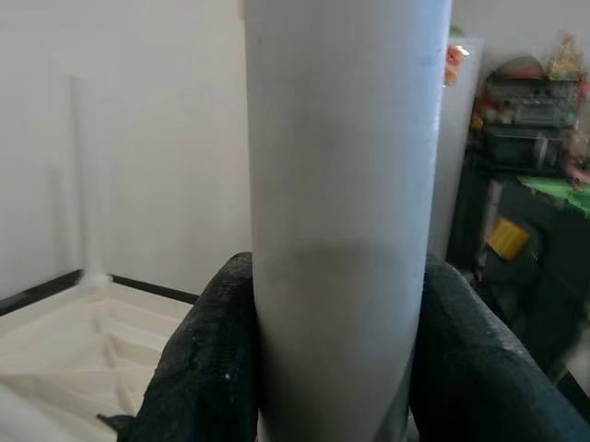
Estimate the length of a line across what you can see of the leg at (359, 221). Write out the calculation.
Physical span ~ 3.0 cm
Edges: (252, 221), (429, 221)
Apparent span = 429 - 252 = 177 px
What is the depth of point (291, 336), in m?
0.063
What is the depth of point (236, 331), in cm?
6.2
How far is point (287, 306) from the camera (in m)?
0.062
